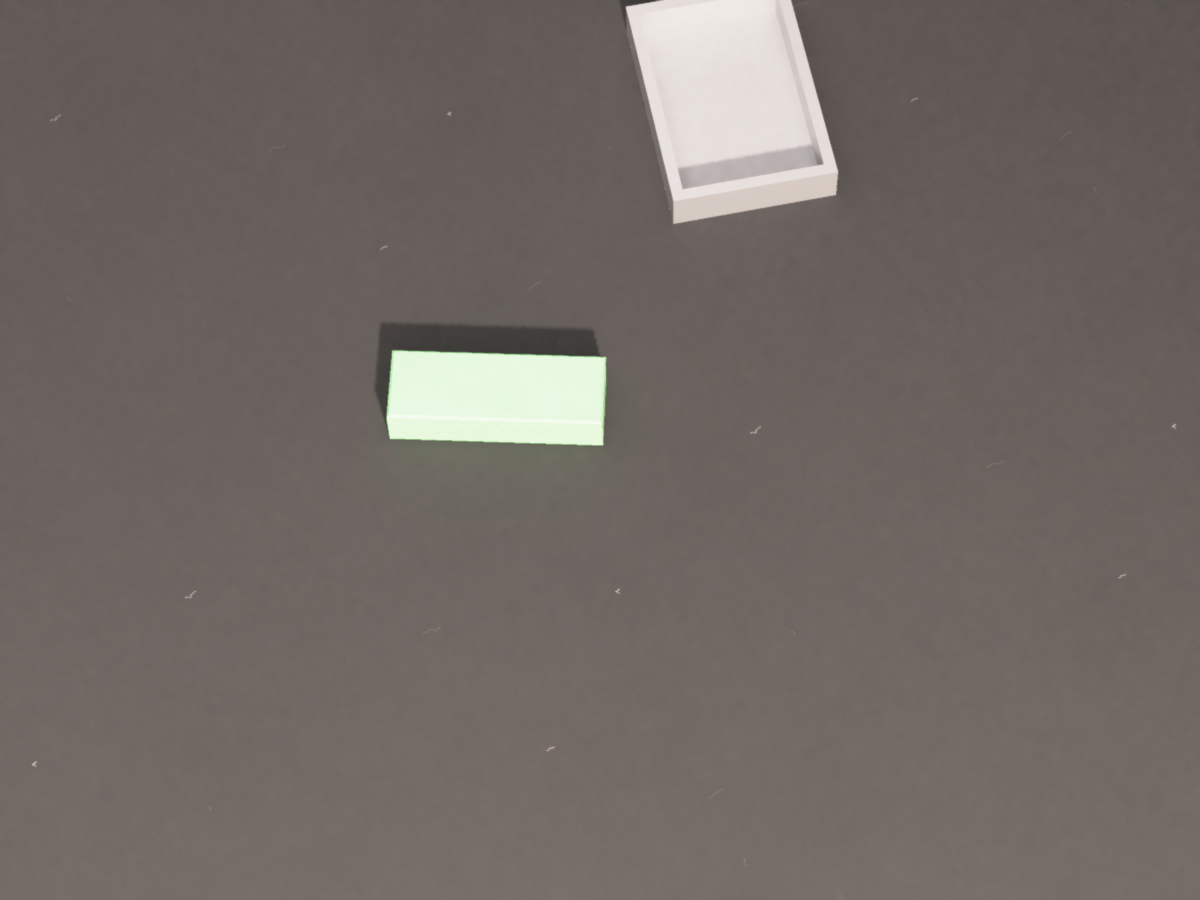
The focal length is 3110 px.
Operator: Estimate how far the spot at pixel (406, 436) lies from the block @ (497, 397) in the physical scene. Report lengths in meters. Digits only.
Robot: 0.04
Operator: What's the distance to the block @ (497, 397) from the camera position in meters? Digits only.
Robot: 1.16
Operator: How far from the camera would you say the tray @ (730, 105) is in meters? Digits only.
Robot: 1.24
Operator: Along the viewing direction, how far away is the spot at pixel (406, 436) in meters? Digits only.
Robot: 1.17
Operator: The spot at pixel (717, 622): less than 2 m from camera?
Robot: Yes.
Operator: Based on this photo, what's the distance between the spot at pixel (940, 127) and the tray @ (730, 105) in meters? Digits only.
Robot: 0.08
